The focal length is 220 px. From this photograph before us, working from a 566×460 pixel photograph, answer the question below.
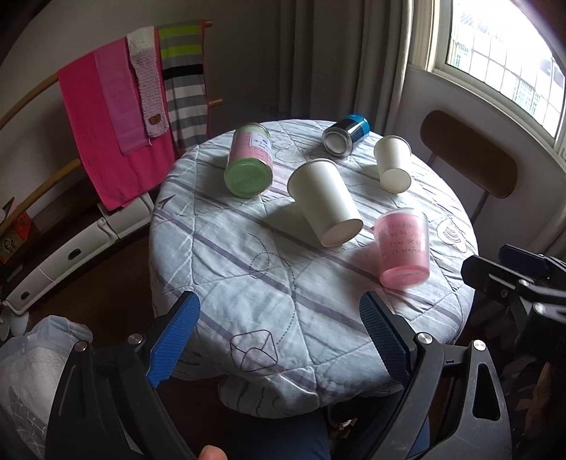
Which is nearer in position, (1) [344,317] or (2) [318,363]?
(2) [318,363]

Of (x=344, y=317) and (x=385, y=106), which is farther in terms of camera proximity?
(x=385, y=106)

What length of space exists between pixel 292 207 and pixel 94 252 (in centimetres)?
125.5

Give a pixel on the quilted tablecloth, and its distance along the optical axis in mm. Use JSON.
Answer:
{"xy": [226, 269], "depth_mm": 222}

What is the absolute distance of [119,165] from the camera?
77.8cm

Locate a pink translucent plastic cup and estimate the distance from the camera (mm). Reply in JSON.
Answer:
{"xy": [403, 245], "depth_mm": 182}

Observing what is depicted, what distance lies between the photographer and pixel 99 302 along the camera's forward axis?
2.775 ft

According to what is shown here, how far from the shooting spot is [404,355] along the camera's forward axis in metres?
0.06

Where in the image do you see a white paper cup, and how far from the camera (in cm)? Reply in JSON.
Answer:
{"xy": [324, 201], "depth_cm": 22.3}

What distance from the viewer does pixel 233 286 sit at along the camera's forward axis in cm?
21.0

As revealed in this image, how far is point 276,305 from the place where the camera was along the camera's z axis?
7.74 inches

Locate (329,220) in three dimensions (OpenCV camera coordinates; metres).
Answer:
(0.051, -0.012, 0.213)

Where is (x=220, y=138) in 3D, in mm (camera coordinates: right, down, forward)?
(-123, -202, 427)

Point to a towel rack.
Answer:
[68, 168]

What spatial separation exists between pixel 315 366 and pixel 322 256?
0.387 ft

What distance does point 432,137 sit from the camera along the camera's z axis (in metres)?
0.62

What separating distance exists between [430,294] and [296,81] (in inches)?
47.16

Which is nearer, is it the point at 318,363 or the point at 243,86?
the point at 318,363

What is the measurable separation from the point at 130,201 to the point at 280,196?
39.07 inches

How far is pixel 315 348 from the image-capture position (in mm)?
169

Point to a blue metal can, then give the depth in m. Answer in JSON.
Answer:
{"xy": [345, 133], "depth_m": 0.340}

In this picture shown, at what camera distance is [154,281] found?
0.22m
